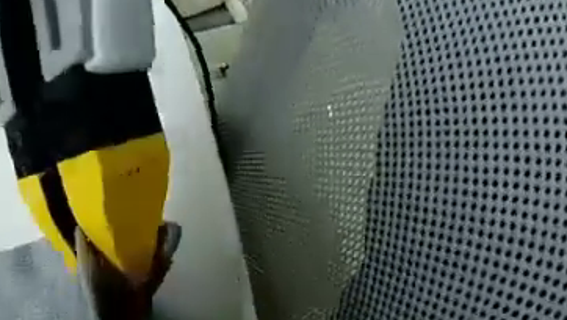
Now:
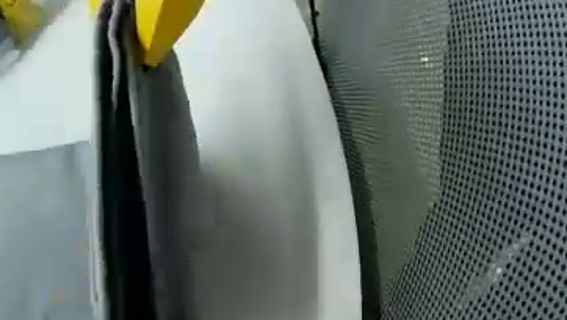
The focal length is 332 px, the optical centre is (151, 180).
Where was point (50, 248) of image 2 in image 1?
out of view
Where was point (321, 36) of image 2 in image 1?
[232, 120]
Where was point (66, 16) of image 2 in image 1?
out of view
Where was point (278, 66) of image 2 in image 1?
hidden
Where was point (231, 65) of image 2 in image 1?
hidden
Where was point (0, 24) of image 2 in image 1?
out of view
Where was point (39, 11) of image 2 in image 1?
out of view
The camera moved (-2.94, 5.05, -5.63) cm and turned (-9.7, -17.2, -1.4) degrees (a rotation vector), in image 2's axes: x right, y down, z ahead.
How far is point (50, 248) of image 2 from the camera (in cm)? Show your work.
Same point in image 1: out of view, so can't triangulate
Depth by eye ≈ 24.3 cm
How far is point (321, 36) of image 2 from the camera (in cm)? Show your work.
Same point in image 1: (232, 120)
Lens distortion: too large to triangulate
Depth by eye ≈ 24.0 cm
